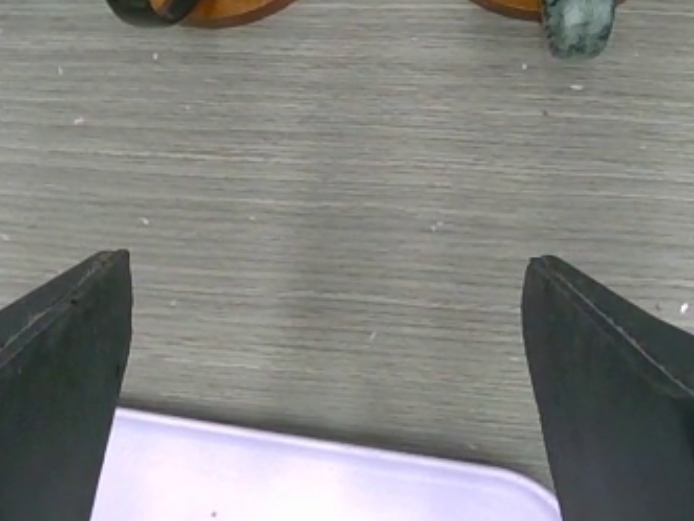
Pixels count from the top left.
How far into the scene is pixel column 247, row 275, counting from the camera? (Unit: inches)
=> Maybe 12.7 inches.
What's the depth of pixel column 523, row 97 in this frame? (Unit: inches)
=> About 12.4 inches from the camera.
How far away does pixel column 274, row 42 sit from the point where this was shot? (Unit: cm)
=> 33.2 centimeters or so.
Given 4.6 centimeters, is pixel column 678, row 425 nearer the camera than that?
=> Nope
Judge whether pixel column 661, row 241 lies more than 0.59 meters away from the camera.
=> Nope
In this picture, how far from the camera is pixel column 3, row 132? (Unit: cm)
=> 34.5 centimeters or so.
